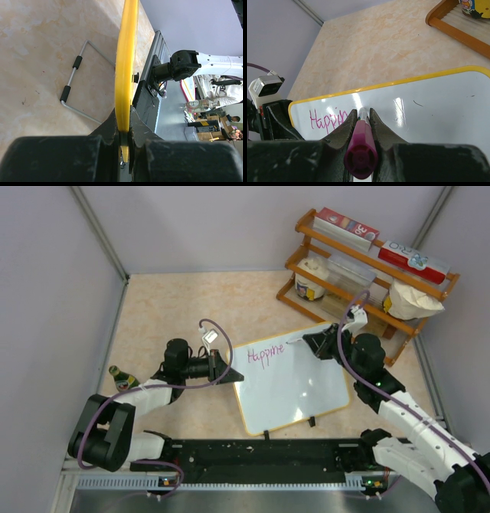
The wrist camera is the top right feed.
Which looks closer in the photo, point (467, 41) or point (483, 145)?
point (483, 145)

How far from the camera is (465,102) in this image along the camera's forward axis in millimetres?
155

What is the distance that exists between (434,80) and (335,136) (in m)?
0.13

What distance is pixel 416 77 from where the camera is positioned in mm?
173

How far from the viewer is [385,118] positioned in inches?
8.14

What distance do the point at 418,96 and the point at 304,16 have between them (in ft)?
2.80

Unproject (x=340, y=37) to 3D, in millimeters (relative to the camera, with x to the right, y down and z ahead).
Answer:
(-126, -249, 671)

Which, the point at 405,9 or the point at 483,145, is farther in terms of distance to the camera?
the point at 405,9

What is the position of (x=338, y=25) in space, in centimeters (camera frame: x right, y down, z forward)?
(-14.7, -32.9, 72.9)

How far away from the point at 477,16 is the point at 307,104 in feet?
1.33

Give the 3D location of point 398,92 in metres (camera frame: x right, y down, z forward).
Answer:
(0.038, 0.001, 0.190)

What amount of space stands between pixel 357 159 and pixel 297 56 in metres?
0.85

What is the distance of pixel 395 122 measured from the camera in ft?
0.66

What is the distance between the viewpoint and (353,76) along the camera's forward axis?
51.9 centimetres

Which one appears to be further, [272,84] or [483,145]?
[272,84]

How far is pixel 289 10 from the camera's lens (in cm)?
74.3

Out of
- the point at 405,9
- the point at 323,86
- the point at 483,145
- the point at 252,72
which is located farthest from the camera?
the point at 252,72

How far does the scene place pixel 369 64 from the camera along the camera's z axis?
0.50 meters

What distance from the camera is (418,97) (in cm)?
17.8

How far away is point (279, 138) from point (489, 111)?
37.4 centimetres

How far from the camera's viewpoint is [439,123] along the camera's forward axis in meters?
0.17

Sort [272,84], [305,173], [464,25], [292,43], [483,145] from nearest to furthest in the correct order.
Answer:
[305,173]
[483,145]
[272,84]
[464,25]
[292,43]

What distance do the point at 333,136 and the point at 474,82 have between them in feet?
0.48
